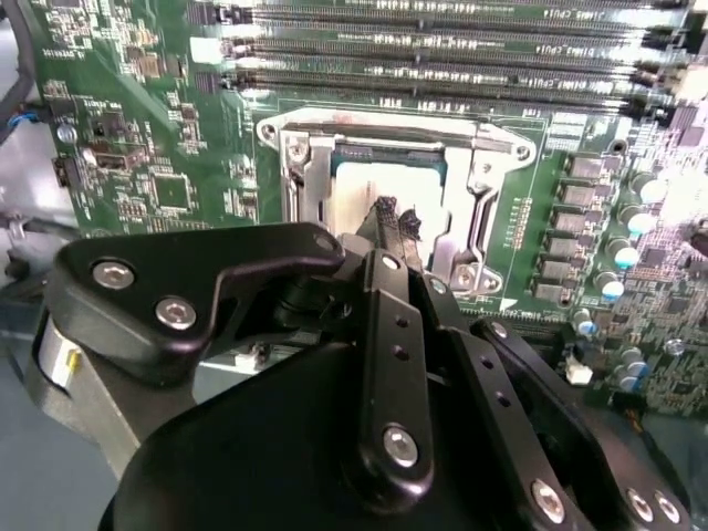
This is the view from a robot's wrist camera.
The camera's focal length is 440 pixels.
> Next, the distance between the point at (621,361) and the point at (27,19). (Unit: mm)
278 mm
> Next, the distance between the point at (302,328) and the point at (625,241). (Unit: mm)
129 mm
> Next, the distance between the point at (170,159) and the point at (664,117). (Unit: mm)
176 mm
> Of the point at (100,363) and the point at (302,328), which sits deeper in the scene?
The point at (302,328)
